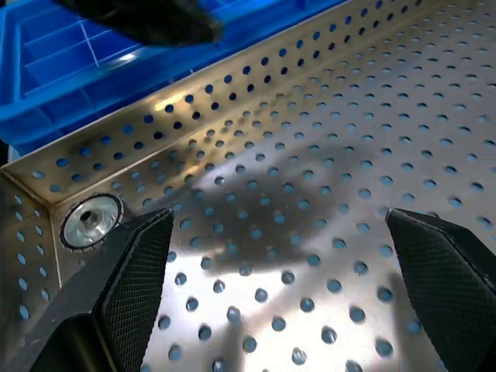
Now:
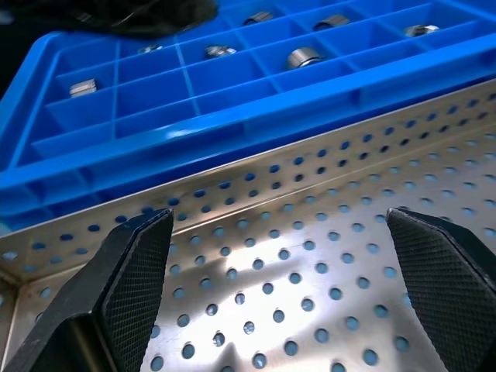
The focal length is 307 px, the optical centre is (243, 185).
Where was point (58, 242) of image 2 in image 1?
[75, 159]
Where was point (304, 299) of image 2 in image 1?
[292, 158]
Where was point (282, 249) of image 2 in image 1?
[266, 132]
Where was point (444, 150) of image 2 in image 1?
[382, 39]
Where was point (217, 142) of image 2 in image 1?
[195, 52]
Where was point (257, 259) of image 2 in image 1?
[248, 143]
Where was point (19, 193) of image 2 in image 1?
[35, 116]
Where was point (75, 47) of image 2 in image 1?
[34, 16]
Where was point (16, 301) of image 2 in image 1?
[49, 219]
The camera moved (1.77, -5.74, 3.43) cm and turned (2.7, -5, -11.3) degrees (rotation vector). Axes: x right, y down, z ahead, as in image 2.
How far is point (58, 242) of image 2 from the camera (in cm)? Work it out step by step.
Same point in image 1: (75, 159)
Lens distortion: small
Corrected for the turn = (75, 159) rotated by (-2.7, 5, 11.3) degrees = (115, 146)
Parallax in y = 146 - 242 = -96 px
Pixels from centre = 146 - 185 = -39 px
Depth = (focal length × move down - pixels from centre × move ahead) / parallax = (307 × (-5.74) - (-39) × 3.43) / (-96) = (-1762.18 - (-133.77)) / (-96) = -1628.41 / (-96) = 17.0 cm
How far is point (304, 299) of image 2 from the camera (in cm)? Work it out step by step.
Same point in image 1: (292, 158)
Lens distortion: small
Corrected for the turn = (292, 158) rotated by (-2.7, 5, 11.3) degrees = (323, 185)
Parallax in y = 185 - 299 = -114 px
Pixels from centre = 185 - 185 = 0 px
Depth = (focal length × move down - pixels from centre × move ahead) / parallax = (307 × (-5.74) - 0 × 3.43) / (-114) = (-1762.18 - 0) / (-114) = -1762.18 / (-114) = 15.5 cm
